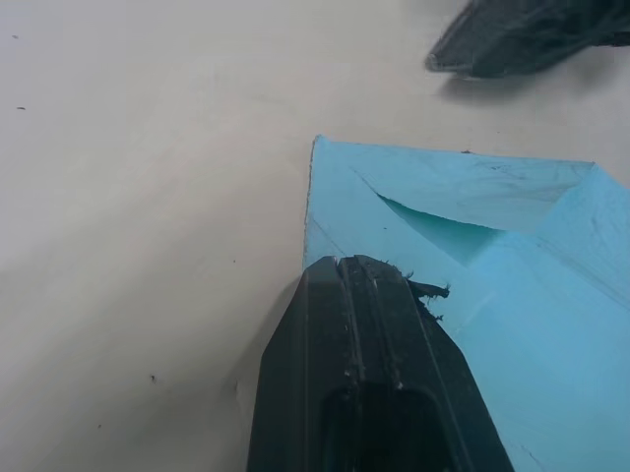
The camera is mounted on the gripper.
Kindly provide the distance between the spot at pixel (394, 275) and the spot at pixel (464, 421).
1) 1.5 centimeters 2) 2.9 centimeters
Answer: 2
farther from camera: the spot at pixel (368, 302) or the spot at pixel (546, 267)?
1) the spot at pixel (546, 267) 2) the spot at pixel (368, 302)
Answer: 1
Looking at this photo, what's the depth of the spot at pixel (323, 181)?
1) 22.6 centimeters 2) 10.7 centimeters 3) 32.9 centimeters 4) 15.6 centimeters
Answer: 2
